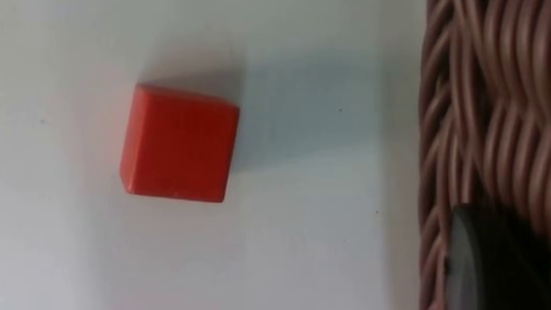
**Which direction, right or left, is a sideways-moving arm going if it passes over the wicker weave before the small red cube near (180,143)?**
Left.

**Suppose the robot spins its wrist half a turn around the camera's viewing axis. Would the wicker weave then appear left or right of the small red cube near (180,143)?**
Left.

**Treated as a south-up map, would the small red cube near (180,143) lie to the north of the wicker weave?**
Yes.

